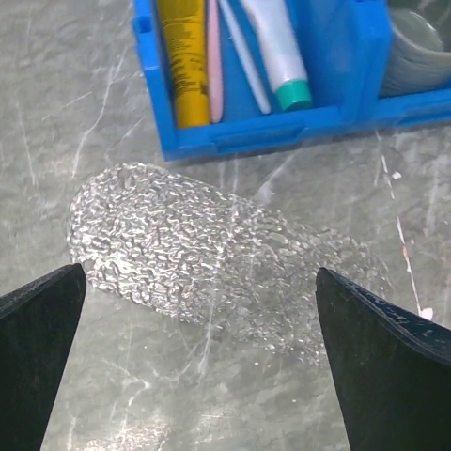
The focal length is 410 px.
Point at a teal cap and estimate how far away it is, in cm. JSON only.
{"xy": [294, 98], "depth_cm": 33.5}
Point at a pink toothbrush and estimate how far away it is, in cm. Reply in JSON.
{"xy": [214, 39], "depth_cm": 36.4}
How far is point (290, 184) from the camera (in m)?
0.363
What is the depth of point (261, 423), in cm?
33.9
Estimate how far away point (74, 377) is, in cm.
34.0
